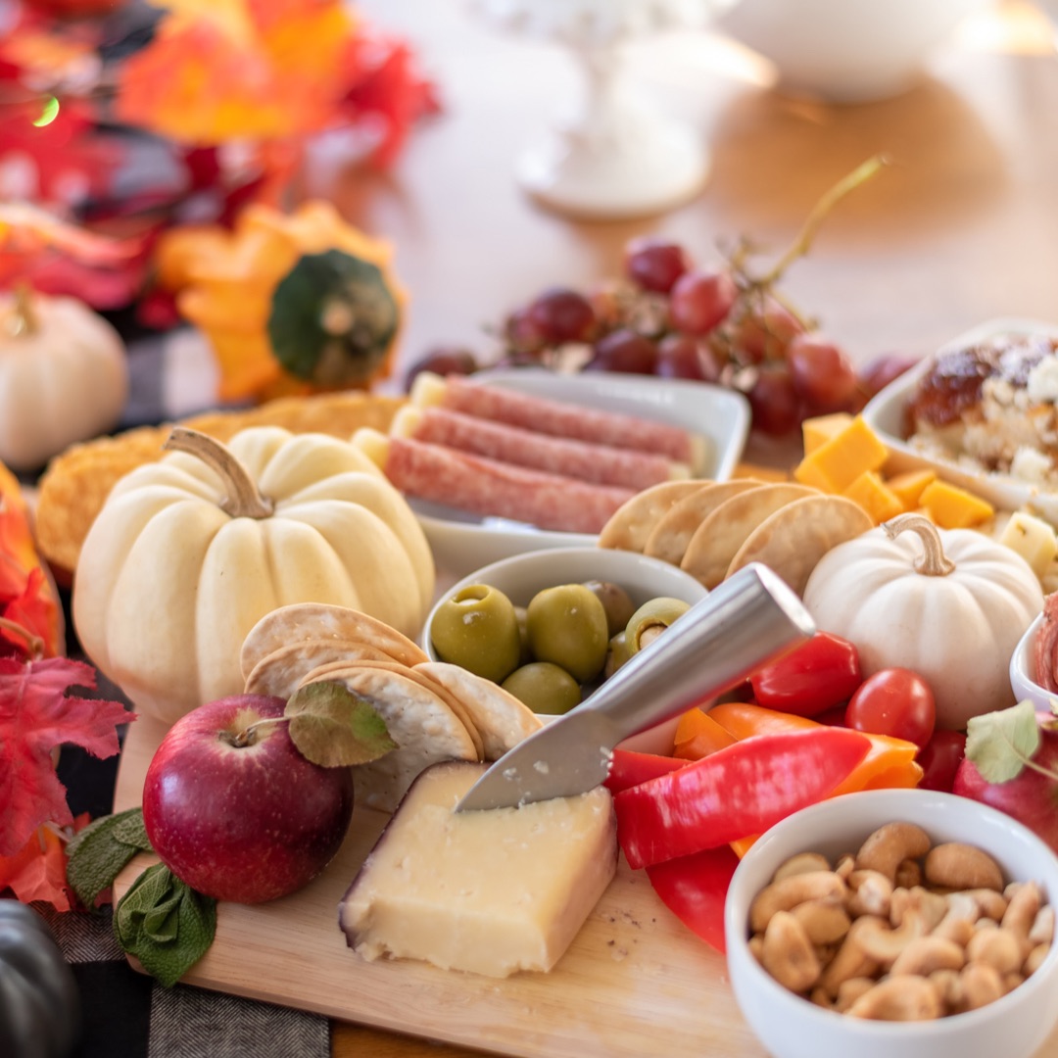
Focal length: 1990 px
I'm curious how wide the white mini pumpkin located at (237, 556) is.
10 centimetres.
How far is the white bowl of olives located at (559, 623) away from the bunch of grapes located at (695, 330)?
18 centimetres.
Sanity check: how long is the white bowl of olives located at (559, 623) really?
8 centimetres.
